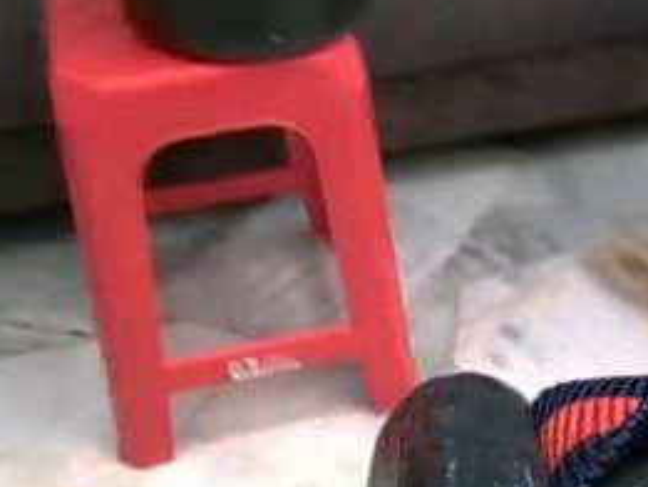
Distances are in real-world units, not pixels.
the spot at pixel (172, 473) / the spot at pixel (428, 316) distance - 37.1 cm
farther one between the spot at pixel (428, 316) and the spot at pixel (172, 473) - the spot at pixel (428, 316)
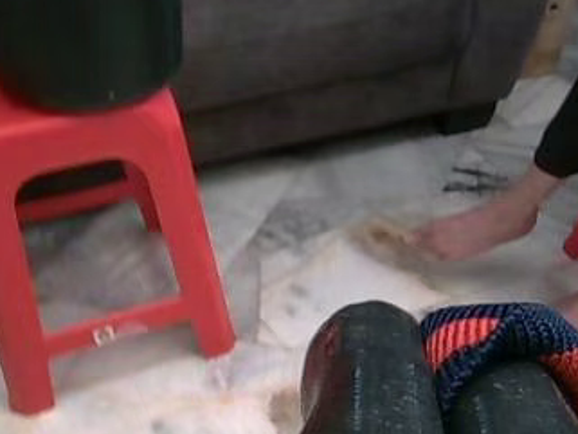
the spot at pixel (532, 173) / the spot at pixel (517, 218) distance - 8.7 cm
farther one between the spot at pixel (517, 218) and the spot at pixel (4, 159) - the spot at pixel (517, 218)
